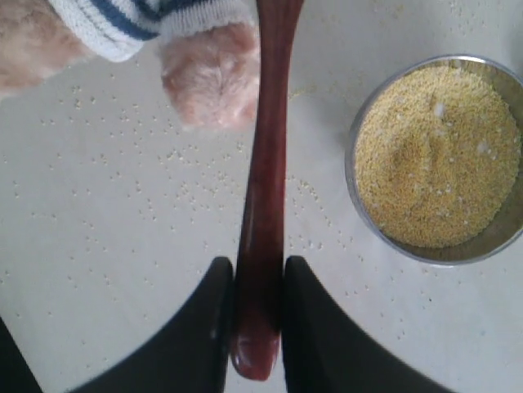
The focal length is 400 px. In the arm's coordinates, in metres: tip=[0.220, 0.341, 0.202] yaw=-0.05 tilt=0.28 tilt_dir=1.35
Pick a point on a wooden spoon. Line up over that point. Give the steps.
Wooden spoon: at (257, 321)
Spot straight below the gripper: (258, 286)
Offset right in the image ≈ -0.001 m
Offset up in the image ≈ -0.004 m
Image right, in the arm's axes = (cos(yaw), sin(yaw)) = (cos(-0.05), sin(-0.05)) = (0.999, -0.050)
Image up, in the arm's axes = (-sin(yaw), cos(yaw)) = (0.050, 0.999)
Move = offset right · image right + offset up · image up = -0.001 · (0.999, -0.050) + (-0.004) · (0.050, 0.999) = (-0.001, -0.004) m
Goal = tip + move = (0.220, 0.341) + (-0.001, -0.004) = (0.219, 0.337) m
Length of the move = √((-0.001)² + (-0.004)²) = 0.004 m
Already lined up (within 0.02 m)? 0.004 < 0.02, so yes
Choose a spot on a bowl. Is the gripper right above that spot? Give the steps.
Bowl: at (503, 229)
Spot straight below the gripper: (258, 286)
Offset right in the image ≈ 0.182 m
Offset up in the image ≈ -0.012 m (measured parallel to the ground, though from here the point appears above the landing spot)
Image right, in the arm's axes = (cos(yaw), sin(yaw)) = (cos(-0.05), sin(-0.05)) = (0.999, -0.050)
Image up, in the arm's axes = (-sin(yaw), cos(yaw)) = (0.050, 0.999)
Move = offset right · image right + offset up · image up = 0.182 · (0.999, -0.050) + (-0.012) · (0.050, 0.999) = (0.181, -0.021) m
Goal = tip + move = (0.220, 0.341) + (0.181, -0.021) = (0.401, 0.320) m
Length of the move = √(0.181² + (-0.021)²) = 0.182 m
Lined up (within 0.02 m)? 0.182 ≥ 0.02, so no
